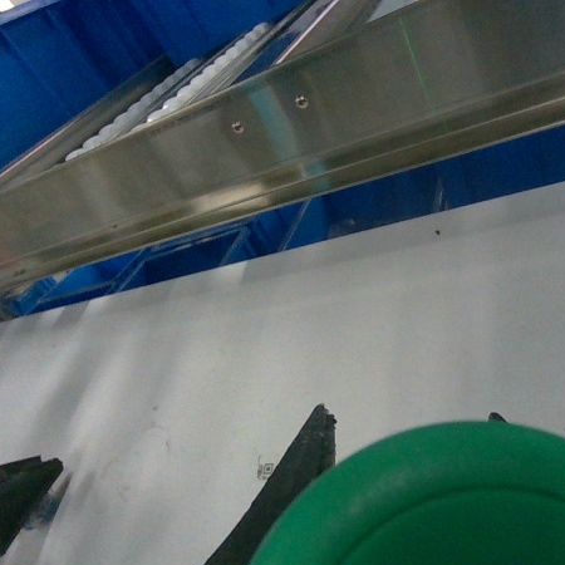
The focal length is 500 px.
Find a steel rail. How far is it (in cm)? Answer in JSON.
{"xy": [364, 107], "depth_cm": 33.9}
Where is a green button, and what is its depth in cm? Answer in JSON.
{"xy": [478, 521], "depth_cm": 6.3}
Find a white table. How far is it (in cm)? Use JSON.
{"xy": [515, 314], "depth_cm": 34.7}
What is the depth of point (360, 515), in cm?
6.5
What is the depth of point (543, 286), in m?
0.350
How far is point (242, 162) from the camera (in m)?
0.393
